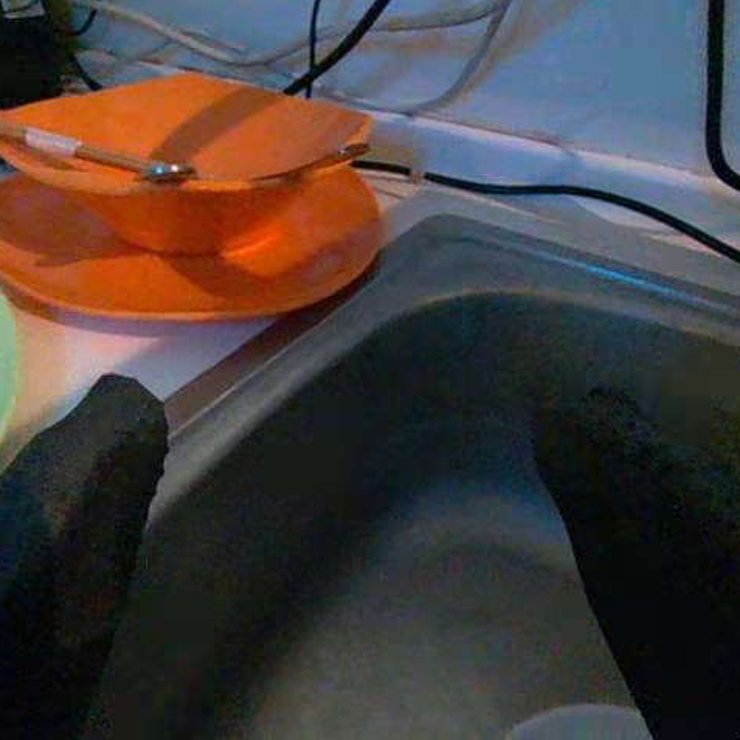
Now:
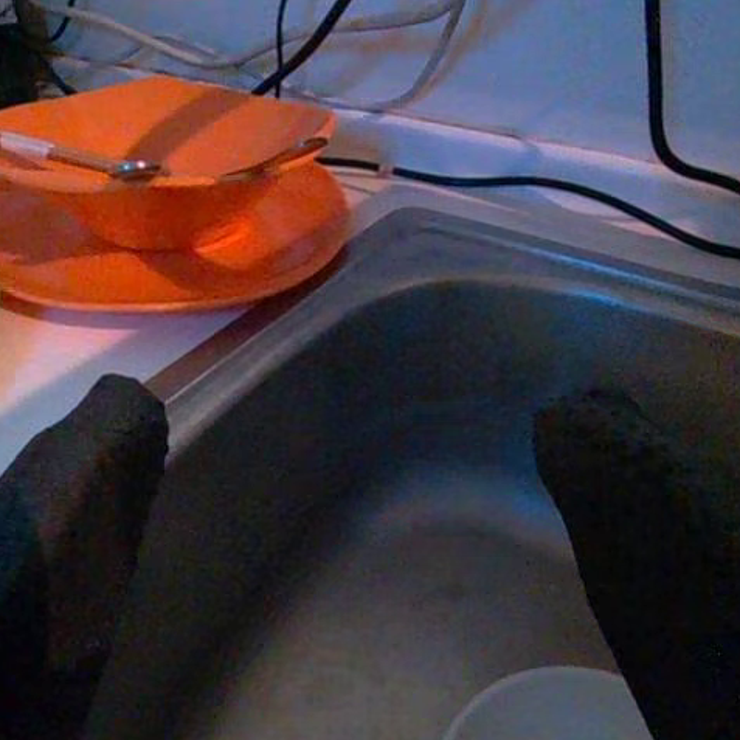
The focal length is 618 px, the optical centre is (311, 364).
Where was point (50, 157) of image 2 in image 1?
[75, 155]
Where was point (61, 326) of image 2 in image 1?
[83, 332]
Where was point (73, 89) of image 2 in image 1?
[100, 84]
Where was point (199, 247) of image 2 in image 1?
[228, 252]
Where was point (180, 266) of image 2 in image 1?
[208, 272]
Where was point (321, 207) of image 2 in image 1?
[355, 213]
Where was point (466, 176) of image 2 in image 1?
[501, 183]
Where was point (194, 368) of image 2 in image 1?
[221, 381]
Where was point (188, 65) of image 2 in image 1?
[217, 63]
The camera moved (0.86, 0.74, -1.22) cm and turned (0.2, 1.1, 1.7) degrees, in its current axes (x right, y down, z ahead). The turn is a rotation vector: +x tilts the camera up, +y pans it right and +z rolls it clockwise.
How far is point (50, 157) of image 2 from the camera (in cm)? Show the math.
Same point in image 1: (75, 155)
Lens distortion: small
Corrected for the turn = (75, 155) rotated by (-0.2, -1.1, -1.7) degrees = (55, 163)
Parallax in y = 163 − 157 = 6 px, too small to triangulate
Estimated depth ≈ 32.2 cm
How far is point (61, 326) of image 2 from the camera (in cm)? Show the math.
Same point in image 1: (83, 332)
Lens distortion: small
Corrected for the turn = (83, 332) rotated by (-0.2, -1.1, -1.7) degrees = (69, 341)
Parallax in y = 341 − 326 = 15 px
Pixels from centre = 341 − 364 = -23 px
Depth = (focal length × move down − pixels from centre × move ahead) ÷ parallax = (618 × 0.74 − (-23) × (-1.22)) ÷ 15 = (457.32 − 28.06) ÷ 15 = 429.26 ÷ 15 = 28.6 cm
